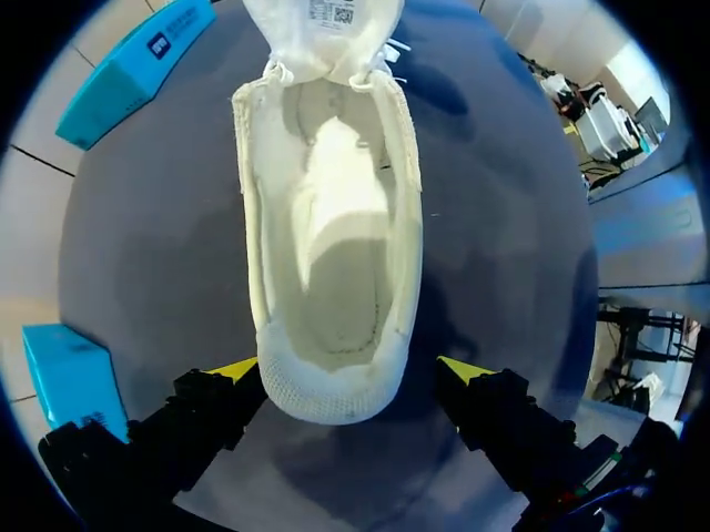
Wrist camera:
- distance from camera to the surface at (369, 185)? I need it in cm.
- Approx. 16.0 centimetres
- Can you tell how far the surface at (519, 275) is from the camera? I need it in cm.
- Approx. 17.1 centimetres
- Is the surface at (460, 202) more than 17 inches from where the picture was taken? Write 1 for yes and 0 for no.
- 0
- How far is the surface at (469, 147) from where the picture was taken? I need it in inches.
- Approx. 7.1 inches
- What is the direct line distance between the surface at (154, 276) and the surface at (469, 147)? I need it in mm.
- Approx. 339 millimetres
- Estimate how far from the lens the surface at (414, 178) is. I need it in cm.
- Approx. 8.1 centimetres
